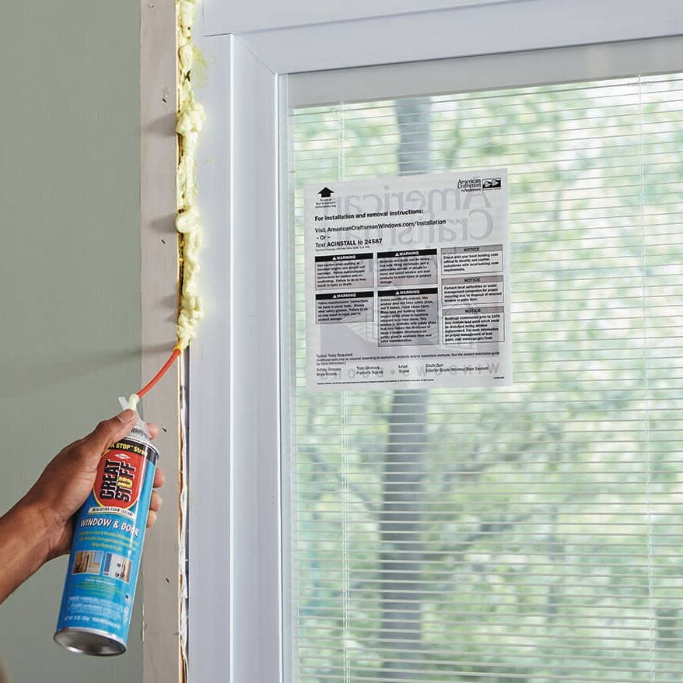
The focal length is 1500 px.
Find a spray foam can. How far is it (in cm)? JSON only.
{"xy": [108, 550], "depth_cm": 142.4}
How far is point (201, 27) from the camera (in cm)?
174.4
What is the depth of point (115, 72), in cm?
175.2
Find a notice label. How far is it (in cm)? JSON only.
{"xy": [409, 281], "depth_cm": 166.8}
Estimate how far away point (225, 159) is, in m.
1.723
